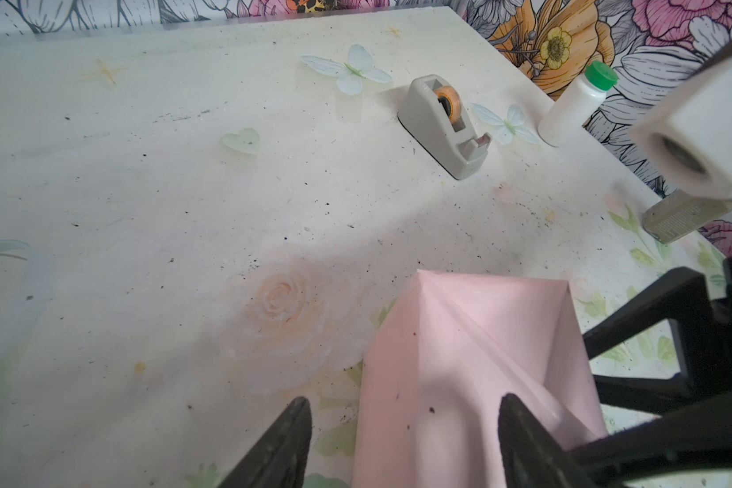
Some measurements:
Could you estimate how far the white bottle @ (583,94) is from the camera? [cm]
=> 40.4
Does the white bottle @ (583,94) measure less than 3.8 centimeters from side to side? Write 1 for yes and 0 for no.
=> 0
